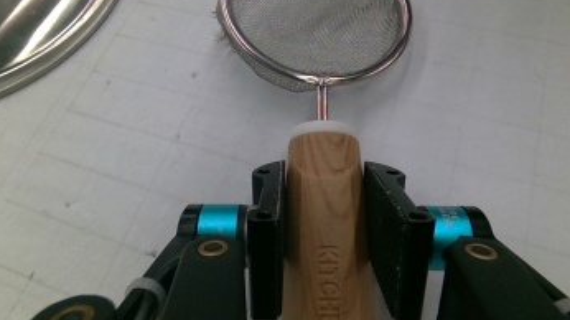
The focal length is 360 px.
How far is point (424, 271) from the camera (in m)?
0.071
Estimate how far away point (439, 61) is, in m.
0.134
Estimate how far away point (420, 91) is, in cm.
12.9
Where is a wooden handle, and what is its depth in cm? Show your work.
Pixel: (323, 200)
Opposite edges: (290, 251), (364, 251)
Apparent span = 364 − 290 = 74 px
Physical span ≈ 1.7 cm
Depth = focal length × physical span / apparent span = 360 × 1.7 / 74 = 8.3 cm
